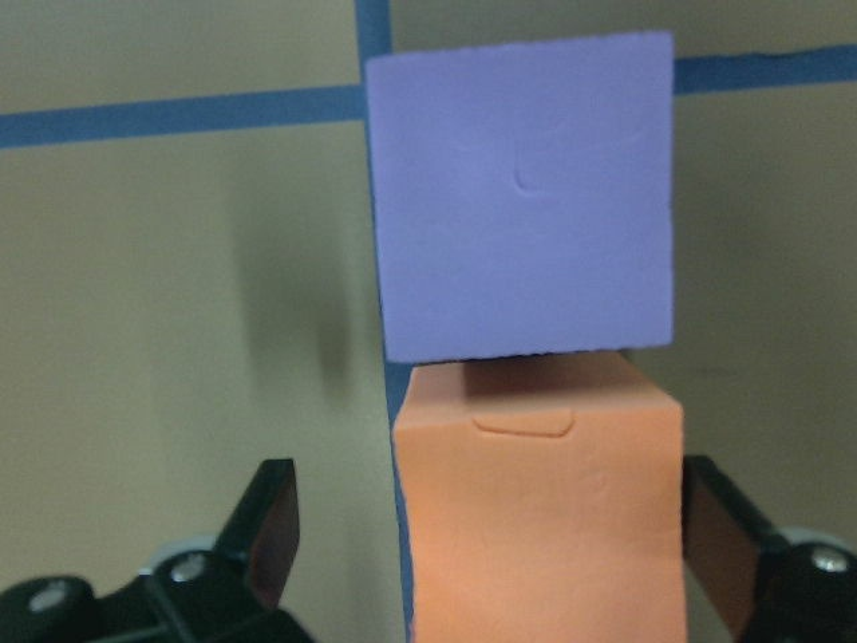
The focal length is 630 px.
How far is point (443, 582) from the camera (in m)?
0.14
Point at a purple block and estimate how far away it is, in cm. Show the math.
Location: (522, 154)
Edge pixels: (517, 44), (538, 353)
Apparent size = √((538 - 517)² + (353 - 44)²) = 310 px
True size ≈ 6.1 cm
Depth = focal length · true size / apparent size = 630 · 6.1 / 310 = 12.4 cm
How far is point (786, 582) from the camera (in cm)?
9.4
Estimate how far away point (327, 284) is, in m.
0.19
